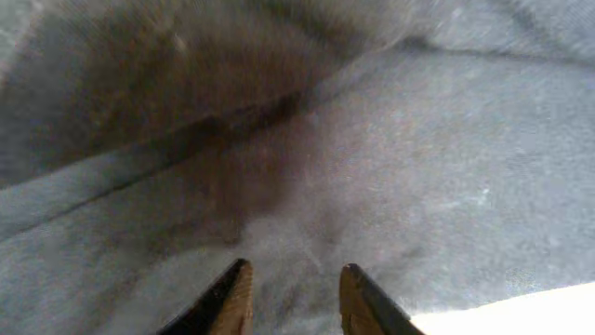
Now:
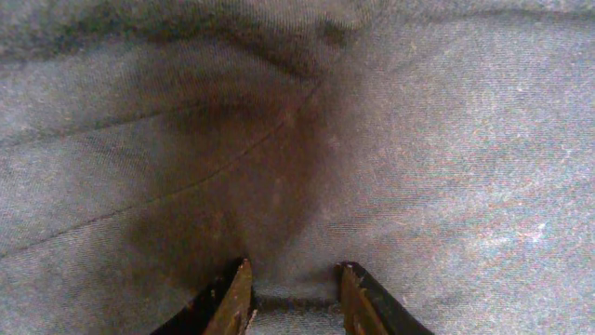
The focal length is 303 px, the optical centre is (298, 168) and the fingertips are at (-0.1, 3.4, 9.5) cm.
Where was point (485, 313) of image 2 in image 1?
[440, 263]
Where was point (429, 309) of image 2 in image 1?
[395, 262]
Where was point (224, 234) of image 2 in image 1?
[219, 199]
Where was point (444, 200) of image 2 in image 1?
[409, 169]
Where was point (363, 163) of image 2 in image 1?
[340, 136]
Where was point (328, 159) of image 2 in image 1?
[309, 133]
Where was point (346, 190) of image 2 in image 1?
[326, 160]
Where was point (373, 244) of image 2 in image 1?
[351, 208]
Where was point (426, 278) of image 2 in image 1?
[394, 236]
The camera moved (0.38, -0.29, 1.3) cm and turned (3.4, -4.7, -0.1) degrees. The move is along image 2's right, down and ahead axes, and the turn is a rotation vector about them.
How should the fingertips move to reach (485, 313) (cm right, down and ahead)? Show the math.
In image 1: (440, 263)
Lens distortion: small
Without the rotation = (440, 263) rotated by (-3.4, 4.7, 0.1) degrees = (475, 288)
Shift in y = 288 - 313 = -25 px
Pixels from centre = 288 - 168 = 120 px
Depth = (focal length × move down - pixels from centre × move ahead) / shift = (303 × (-0.29) - 120 × 1.3) / (-25) = (-87.87 - 156) / (-25) = -243.87 / (-25) = 9.8 cm
Right of the camera = (x - centre x) × depth / focal length = (485 - 298) × 9.8 / 303 = 6.0 cm
Down from the camera = (y - centre y) × depth / focal length = (313 - 168) × 9.8 / 303 = 4.7 cm
Offset = (right, down, depth) - fingertips = (6.0, 4.7, 9.8) - (-0.1, 3.4, 9.5) = (6.1, 1.3, 0.3) cm
Is that point where the fingertips would close? no
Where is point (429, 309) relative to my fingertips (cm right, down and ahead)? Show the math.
In image 1: (395, 262)
Lens distortion: small
Without the rotation = (395, 262) rotated by (-3.4, 4.7, 0.1) degrees = (425, 286)
Shift in y = 286 - 309 = -23 px
Pixels from centre = 286 - 168 = 118 px
Depth = (focal length × move down - pixels from centre × move ahead) / shift = (303 × (-0.29) - 118 × 1.3) / (-23) = (-87.87 - 153.4) / (-23) = -241.27 / (-23) = 10.5 cm
Right of the camera = (x - centre x) × depth / focal length = (429 - 298) × 10.5 / 303 = 4.5 cm
Down from the camera = (y - centre y) × depth / focal length = (309 - 168) × 10.5 / 303 = 4.9 cm
Offset = (right, down, depth) - fingertips = (4.5, 4.9, 10.5) - (-0.1, 3.4, 9.5) = (4.6, 1.5, 1.0) cm
Is that point where the fingertips would close? maybe
